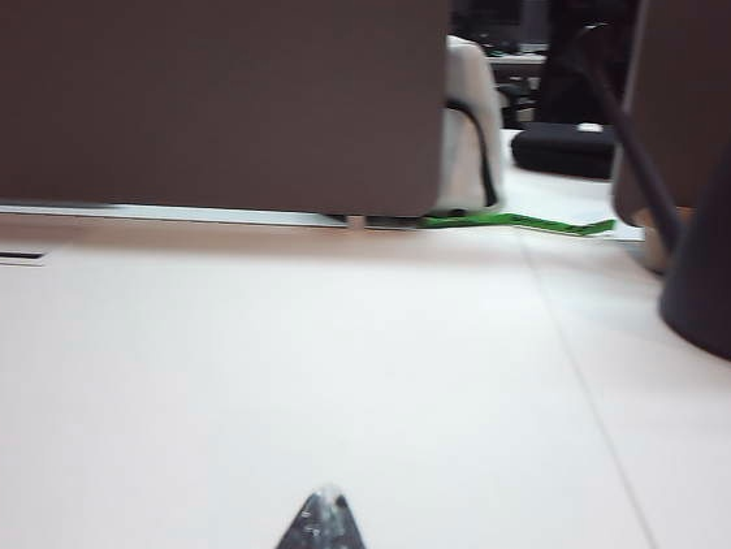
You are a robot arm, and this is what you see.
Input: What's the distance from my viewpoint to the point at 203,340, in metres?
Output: About 0.481 m.
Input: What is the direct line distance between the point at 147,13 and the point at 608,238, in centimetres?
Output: About 57.9 cm.
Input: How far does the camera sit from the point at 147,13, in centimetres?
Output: About 62.9 cm.
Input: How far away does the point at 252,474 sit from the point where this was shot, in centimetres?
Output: About 34.7 cm.
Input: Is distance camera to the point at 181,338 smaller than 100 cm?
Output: Yes.
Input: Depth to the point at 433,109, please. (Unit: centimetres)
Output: About 65.1 cm.
